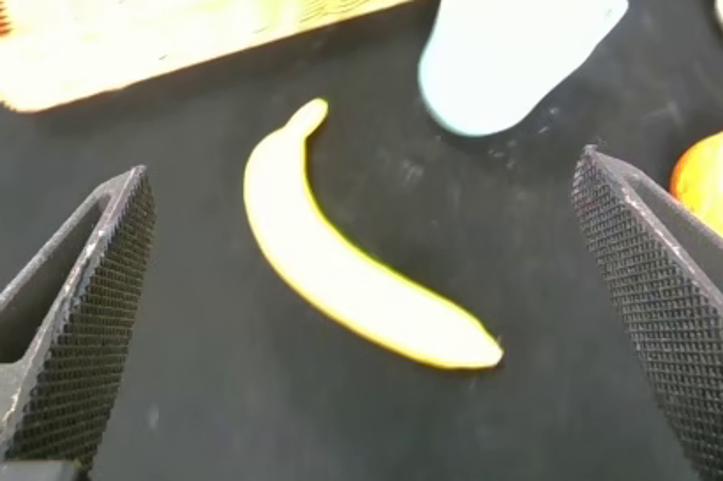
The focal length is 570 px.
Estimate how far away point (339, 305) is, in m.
0.310
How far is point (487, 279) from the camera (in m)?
0.341
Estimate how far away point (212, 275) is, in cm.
33.5
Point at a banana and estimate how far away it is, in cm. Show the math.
Position in the image: (355, 263)
Endpoints: (266, 138), (427, 365)
Size in the image = sqrt((427 - 266)**2 + (365 - 138)**2) = 278 px
Real size ~ 16.0 cm
Depth = focal length * real size / size in the image = 570 * 16.0 / 278 = 32.8 cm
